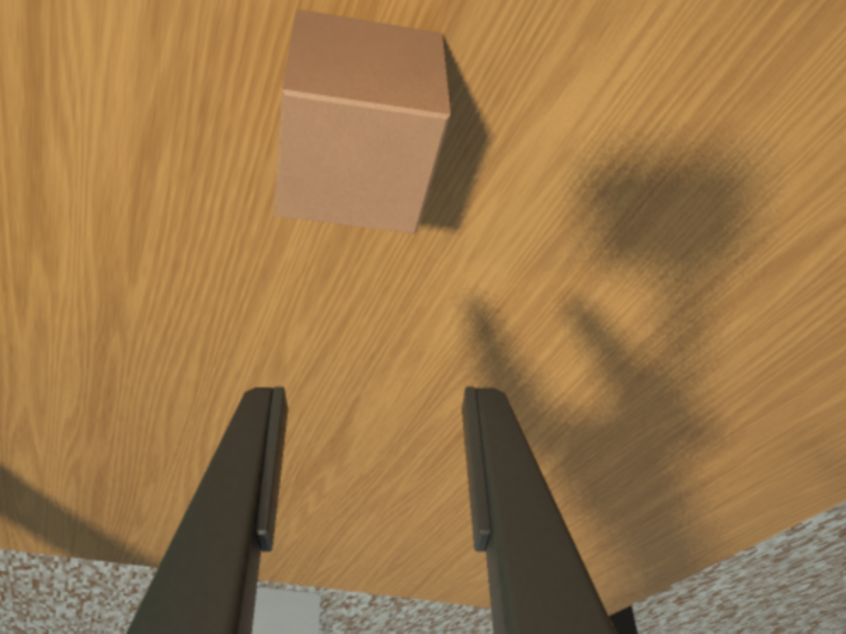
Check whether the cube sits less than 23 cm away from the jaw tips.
Yes
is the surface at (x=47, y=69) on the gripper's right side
No
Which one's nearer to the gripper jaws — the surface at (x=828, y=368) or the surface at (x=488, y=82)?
The surface at (x=488, y=82)
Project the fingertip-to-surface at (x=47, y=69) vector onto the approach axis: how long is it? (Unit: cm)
14.3 cm
